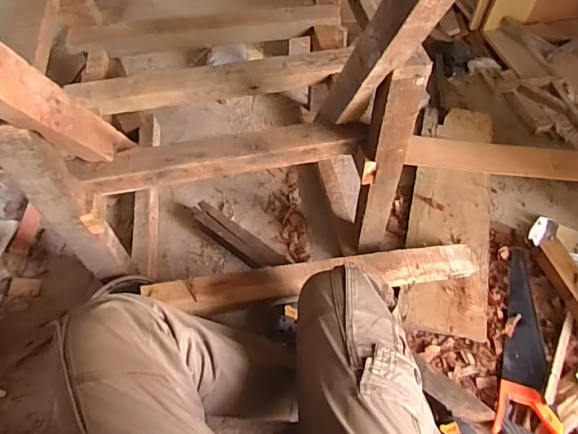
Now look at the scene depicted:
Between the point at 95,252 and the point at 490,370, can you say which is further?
the point at 490,370

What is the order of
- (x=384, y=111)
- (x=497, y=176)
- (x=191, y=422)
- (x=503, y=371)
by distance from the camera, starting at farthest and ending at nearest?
(x=497, y=176) → (x=503, y=371) → (x=384, y=111) → (x=191, y=422)

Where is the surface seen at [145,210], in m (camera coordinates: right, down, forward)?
(-0.328, -0.018, 1.094)

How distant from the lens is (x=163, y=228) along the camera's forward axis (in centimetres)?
113.5

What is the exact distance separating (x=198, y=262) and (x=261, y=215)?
187 millimetres

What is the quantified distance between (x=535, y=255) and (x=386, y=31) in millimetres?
745

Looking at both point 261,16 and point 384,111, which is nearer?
point 384,111

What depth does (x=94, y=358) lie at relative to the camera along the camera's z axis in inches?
22.76

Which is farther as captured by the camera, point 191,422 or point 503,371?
point 503,371

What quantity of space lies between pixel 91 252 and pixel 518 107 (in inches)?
46.57

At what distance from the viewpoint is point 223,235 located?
104.5cm

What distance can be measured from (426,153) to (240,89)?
537 mm

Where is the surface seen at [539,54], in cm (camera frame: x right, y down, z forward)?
(78.8, -51.1, 137.5)

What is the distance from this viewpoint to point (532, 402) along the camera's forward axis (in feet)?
2.85

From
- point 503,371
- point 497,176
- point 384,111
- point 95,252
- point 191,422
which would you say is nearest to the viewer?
point 191,422

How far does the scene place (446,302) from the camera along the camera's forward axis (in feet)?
3.22

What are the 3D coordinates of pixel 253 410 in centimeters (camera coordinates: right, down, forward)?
(-5.0, 28.2, 69.8)

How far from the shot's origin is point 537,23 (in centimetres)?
147.2

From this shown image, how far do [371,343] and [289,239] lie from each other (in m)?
0.50

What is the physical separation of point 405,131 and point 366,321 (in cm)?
29.7

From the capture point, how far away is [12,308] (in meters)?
0.99

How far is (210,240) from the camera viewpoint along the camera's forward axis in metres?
1.11

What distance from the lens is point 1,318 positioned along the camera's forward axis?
997 millimetres
